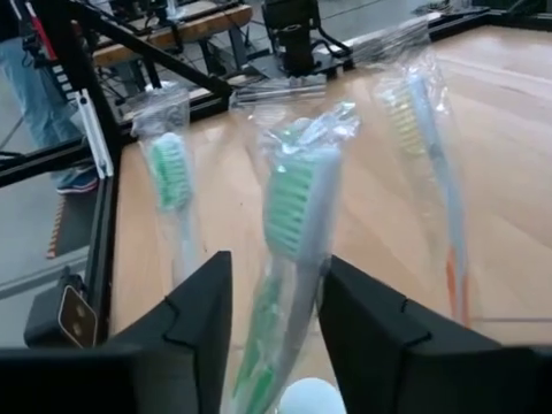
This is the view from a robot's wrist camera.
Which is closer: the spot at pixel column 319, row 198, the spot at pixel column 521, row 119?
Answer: The spot at pixel column 319, row 198
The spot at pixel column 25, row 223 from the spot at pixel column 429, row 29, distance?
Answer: 8.0 ft
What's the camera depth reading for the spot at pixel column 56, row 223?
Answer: 7.0 ft
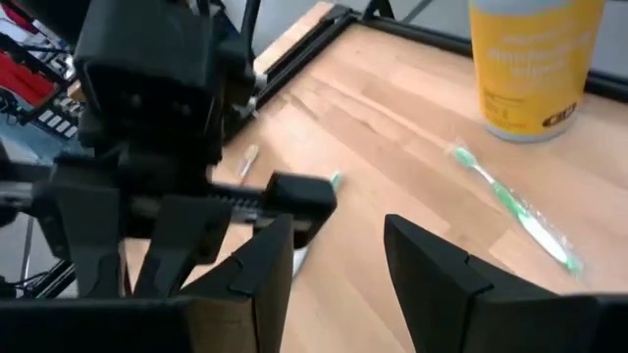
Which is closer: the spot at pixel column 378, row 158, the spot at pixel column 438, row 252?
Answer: The spot at pixel column 438, row 252
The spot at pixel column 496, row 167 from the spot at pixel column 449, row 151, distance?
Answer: 0.2 ft
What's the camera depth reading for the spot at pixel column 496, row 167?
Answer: 1.3 ft
